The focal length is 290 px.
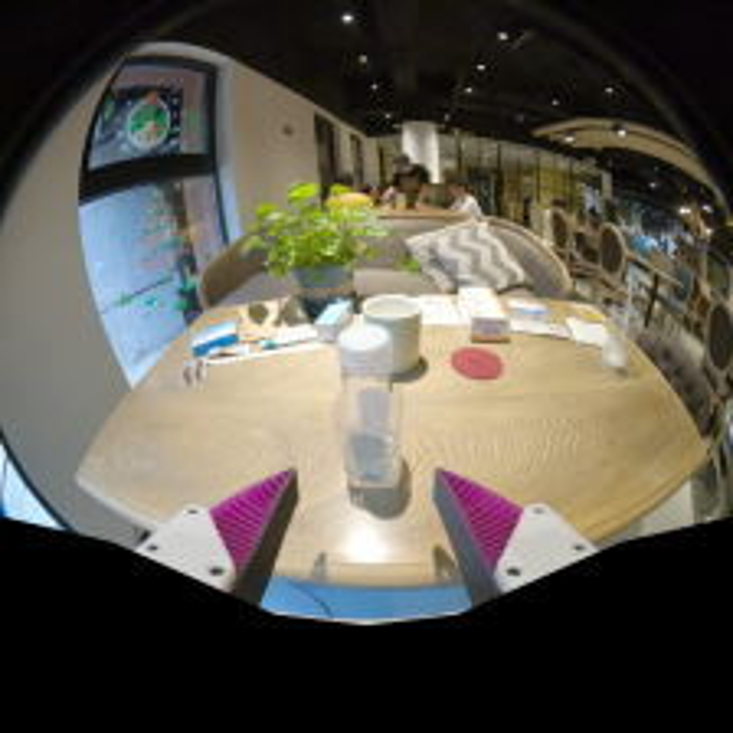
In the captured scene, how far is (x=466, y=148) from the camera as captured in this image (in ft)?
14.444

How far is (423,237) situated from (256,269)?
1009 mm

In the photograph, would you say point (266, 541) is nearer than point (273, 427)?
Yes

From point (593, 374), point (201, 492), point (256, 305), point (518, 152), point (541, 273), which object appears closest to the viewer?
point (201, 492)

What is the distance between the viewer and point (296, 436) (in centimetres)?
34.0

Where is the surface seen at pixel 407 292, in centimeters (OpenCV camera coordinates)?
(17.9, -32.3, 123.5)

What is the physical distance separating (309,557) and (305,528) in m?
0.032

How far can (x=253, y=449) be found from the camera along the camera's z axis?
1.057 ft

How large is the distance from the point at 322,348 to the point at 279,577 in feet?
1.258

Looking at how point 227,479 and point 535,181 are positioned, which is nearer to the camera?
point 227,479

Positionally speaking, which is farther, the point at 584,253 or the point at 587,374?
the point at 584,253

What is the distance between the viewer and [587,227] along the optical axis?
2717 mm

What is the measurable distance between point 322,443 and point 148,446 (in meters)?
0.273

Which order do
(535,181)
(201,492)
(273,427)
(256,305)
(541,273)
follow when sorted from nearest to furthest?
(201,492)
(273,427)
(256,305)
(541,273)
(535,181)

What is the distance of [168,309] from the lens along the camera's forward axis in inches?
48.66

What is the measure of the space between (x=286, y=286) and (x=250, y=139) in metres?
1.390

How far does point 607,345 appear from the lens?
1.319 ft

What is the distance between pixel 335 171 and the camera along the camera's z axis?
3.728 meters

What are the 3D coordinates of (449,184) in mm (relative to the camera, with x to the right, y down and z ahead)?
(849, -1850, 2414)

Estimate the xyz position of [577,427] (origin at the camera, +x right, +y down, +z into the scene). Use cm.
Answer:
(28.8, 8.4, 30.5)

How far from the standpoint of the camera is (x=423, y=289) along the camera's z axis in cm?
126.1

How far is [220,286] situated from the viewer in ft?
4.312

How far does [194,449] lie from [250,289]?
4.057 feet
